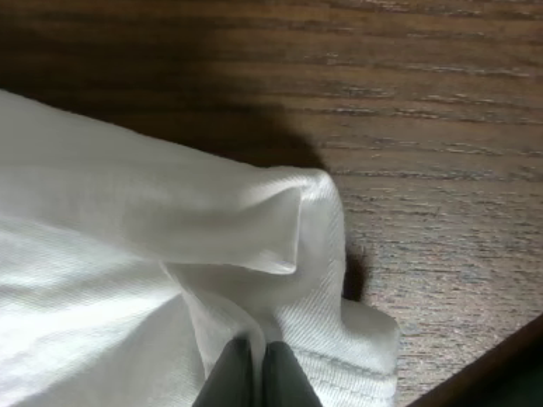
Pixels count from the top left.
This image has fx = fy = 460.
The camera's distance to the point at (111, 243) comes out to ninety-two millimetres.
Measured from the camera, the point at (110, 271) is ninety-nine millimetres away.
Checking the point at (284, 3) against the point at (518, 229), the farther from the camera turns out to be the point at (518, 229).
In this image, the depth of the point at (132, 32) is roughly eighty-five millimetres.
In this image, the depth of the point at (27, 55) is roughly eighty-six millimetres.
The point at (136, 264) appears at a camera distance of ninety-eight millimetres.
